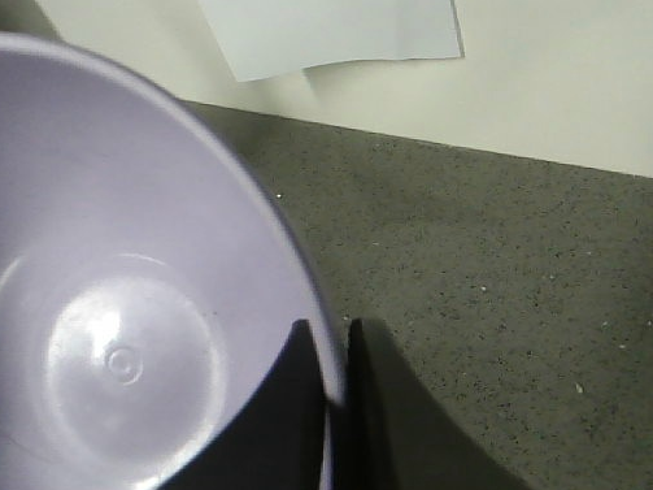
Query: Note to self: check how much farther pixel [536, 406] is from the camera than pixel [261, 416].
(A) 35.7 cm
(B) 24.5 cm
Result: (A) 35.7 cm
